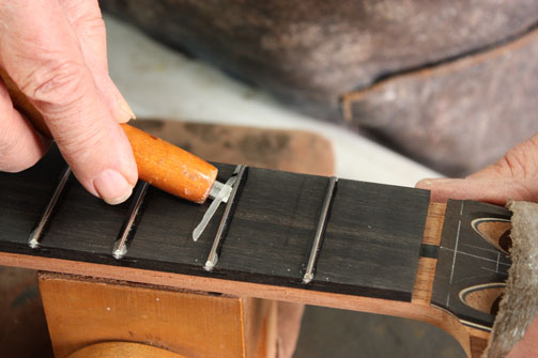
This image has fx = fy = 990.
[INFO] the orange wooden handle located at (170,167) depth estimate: 35.5 cm.
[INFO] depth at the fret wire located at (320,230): 35.7 cm.
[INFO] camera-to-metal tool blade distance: 36.6 cm.
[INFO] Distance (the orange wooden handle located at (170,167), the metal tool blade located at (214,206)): 2.4 cm.
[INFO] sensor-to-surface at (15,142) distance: 34.9 cm.
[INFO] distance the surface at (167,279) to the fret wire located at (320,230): 5.9 cm.
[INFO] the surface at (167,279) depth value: 36.4 cm.
